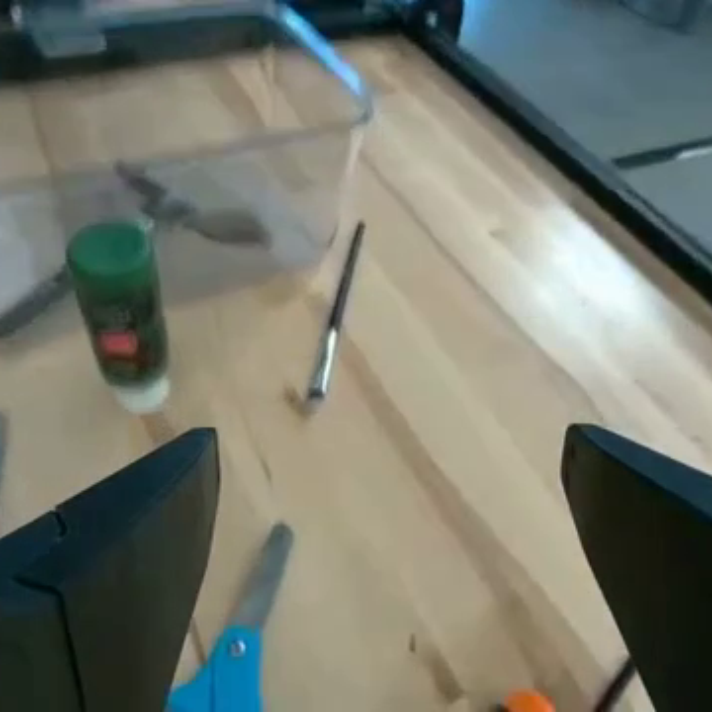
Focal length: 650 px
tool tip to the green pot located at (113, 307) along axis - 0.15 metres
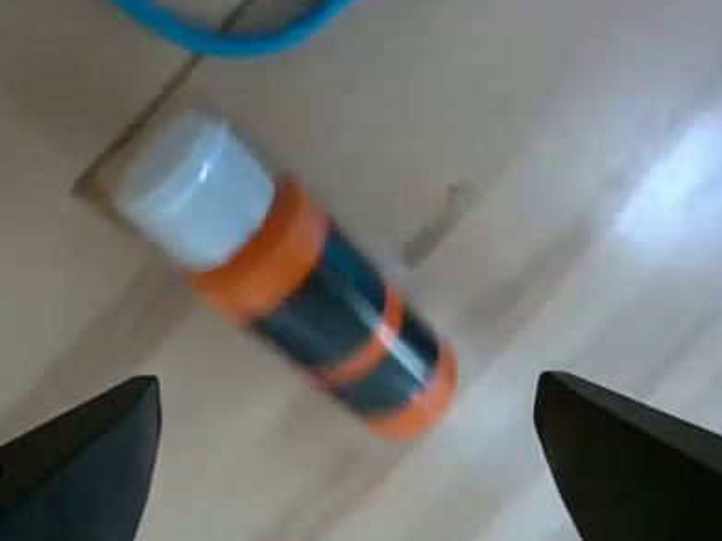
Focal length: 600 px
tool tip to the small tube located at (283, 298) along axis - 0.03 metres
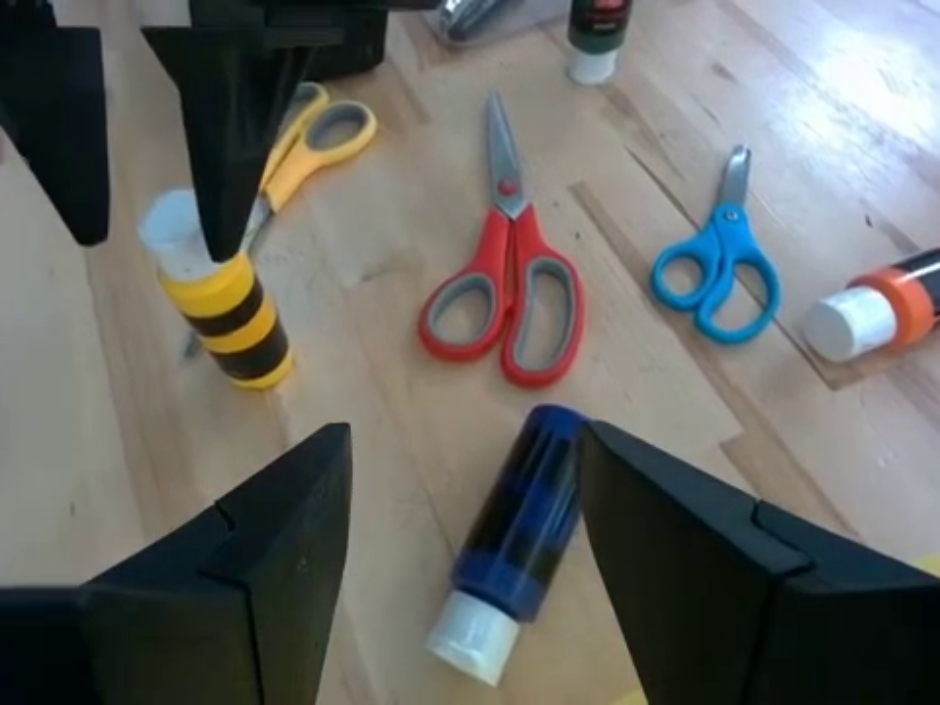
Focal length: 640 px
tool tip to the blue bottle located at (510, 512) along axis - 0.10 metres
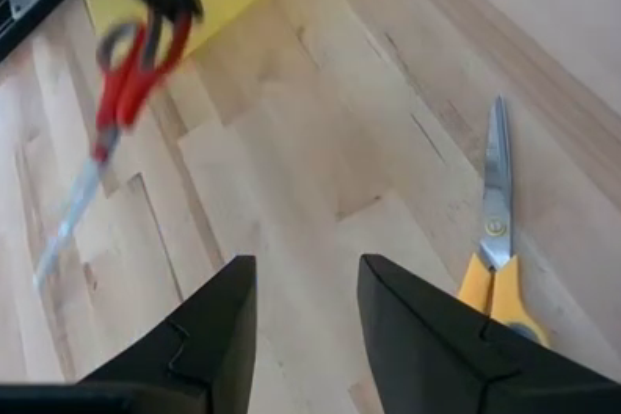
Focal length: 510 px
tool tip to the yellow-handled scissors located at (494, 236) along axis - 0.16 metres
